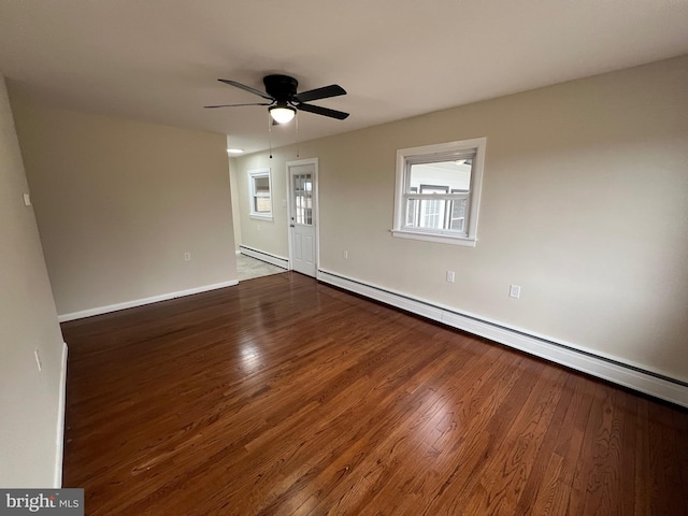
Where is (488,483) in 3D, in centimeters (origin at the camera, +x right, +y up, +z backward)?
(78, -121, -149)

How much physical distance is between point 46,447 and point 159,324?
2.07 metres

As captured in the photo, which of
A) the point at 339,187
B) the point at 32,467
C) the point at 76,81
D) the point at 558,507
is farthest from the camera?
the point at 339,187

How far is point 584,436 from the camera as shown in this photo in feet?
5.85

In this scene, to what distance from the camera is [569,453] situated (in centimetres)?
167

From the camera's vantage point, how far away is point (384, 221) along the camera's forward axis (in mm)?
3811

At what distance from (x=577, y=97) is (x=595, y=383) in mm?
2321

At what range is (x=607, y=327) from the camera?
2.29 meters

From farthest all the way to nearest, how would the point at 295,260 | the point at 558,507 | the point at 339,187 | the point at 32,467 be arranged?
the point at 295,260, the point at 339,187, the point at 558,507, the point at 32,467

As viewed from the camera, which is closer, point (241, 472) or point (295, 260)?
point (241, 472)

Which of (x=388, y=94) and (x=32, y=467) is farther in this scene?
(x=388, y=94)

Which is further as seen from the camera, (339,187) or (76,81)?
(339,187)

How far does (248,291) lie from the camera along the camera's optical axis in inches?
173

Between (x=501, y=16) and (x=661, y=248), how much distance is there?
1964 mm

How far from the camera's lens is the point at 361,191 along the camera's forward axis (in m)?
4.01

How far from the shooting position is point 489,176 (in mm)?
2754

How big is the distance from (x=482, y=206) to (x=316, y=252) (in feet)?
9.49

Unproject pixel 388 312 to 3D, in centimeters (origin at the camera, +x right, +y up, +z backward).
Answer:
(59, -72, -368)

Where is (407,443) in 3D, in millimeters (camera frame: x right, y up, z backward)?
(396, -1148, -1721)

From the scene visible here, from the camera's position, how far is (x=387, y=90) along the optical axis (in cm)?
248

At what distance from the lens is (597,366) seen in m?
2.34

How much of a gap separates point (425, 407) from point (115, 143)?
14.4 feet

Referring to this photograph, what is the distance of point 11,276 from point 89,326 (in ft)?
7.78
